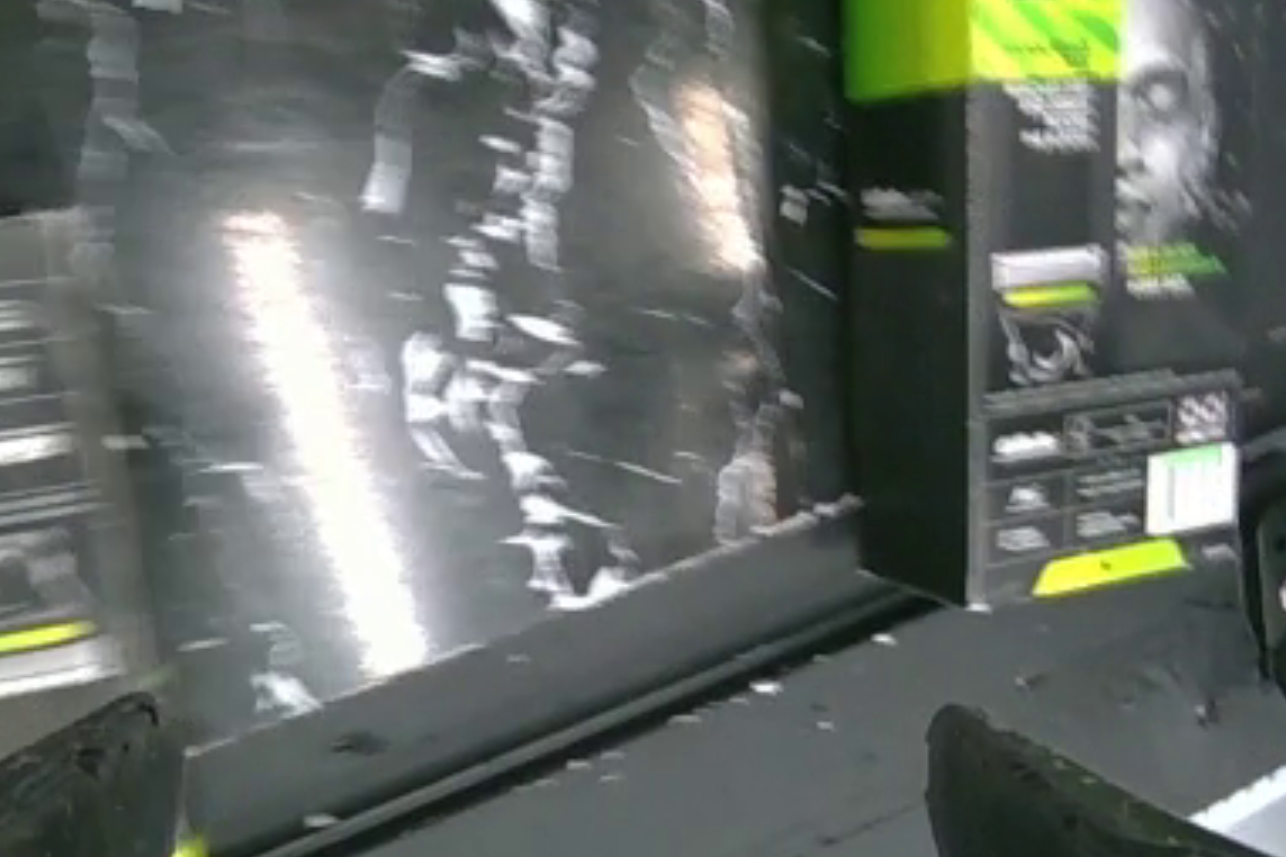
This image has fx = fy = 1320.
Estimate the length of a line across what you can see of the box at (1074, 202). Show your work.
Actual size ≈ 10.8 cm
Opposite edges: (854, 193), (1242, 210)
Apparent size = √((1242 - 854)² + (210 - 193)²) = 388 px
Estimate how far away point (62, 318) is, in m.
0.26
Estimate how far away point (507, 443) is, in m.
0.35
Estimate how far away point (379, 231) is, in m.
0.33
